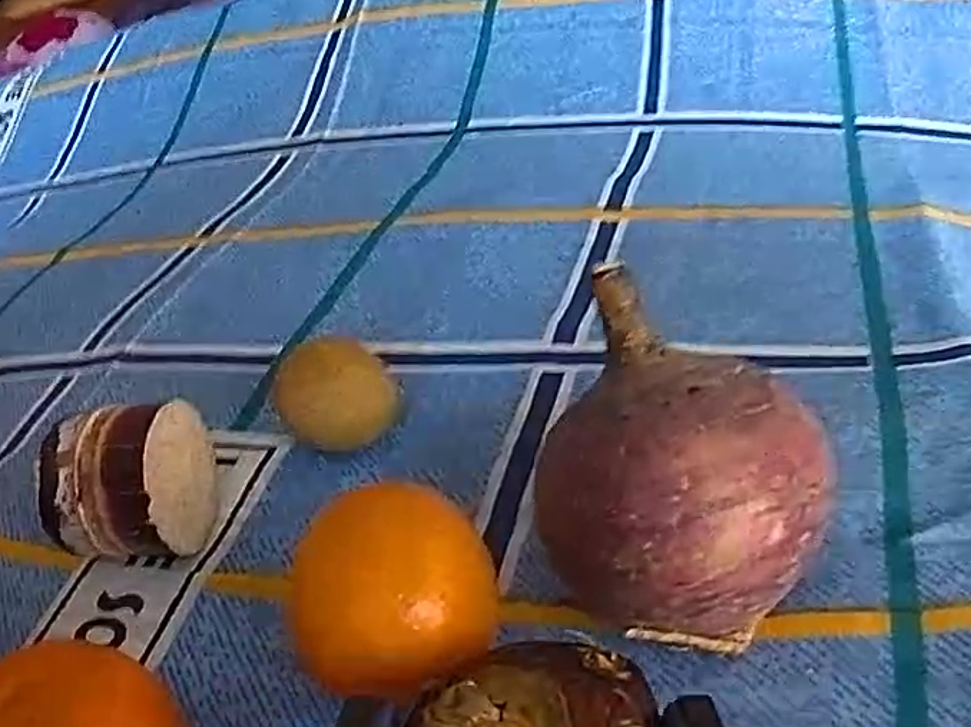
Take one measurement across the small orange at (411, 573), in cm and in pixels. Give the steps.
Physical size ≈ 3.6 cm
Endpoints: (291, 647), (477, 534)
Apparent size = √((477 - 291)² + (647 - 534)²) = 218 px
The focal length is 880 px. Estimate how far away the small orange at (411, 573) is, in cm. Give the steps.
Depth = focal length · physical size / apparent size = 880 · 3.6 / 218 = 14.5 cm
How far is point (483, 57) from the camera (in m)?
0.351
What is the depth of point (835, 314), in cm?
21.0
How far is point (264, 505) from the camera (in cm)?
19.2
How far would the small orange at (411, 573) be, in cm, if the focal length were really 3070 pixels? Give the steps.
Depth = focal length · physical size / apparent size = 3070 · 3.6 / 218 = 50.7 cm
